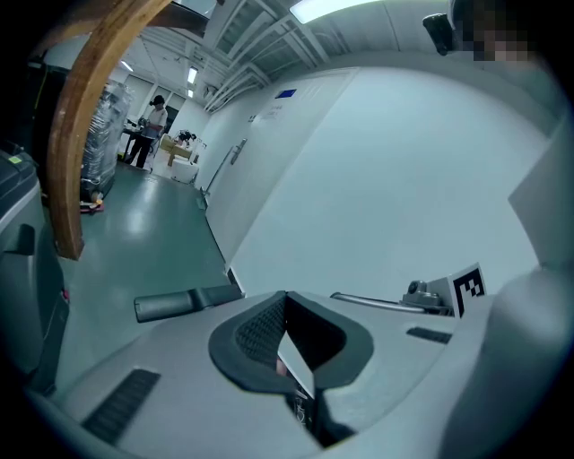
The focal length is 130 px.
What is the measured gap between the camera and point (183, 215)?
59.27 inches

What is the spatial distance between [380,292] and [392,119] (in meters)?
0.89

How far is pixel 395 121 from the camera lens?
0.50 meters

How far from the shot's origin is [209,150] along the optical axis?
2859mm

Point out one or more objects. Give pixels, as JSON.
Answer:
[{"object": "ceiling light", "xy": [336, 8]}]

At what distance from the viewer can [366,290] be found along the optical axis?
508 mm

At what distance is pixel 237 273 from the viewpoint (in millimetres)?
1067

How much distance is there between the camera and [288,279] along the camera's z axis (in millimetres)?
758

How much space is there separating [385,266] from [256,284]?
2.588 ft

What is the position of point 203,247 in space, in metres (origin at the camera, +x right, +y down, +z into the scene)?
(-0.858, 0.218, 1.264)

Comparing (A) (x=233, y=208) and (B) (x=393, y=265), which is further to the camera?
(A) (x=233, y=208)

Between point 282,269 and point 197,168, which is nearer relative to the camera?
point 282,269

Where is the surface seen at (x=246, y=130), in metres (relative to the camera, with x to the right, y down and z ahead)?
(-0.554, -1.338, 1.604)

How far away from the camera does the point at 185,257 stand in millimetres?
1031

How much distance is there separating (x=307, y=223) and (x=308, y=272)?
26.4 cm

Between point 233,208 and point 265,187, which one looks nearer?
point 265,187

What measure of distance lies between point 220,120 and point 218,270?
13.590ft

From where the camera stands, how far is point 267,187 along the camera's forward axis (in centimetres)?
100.8
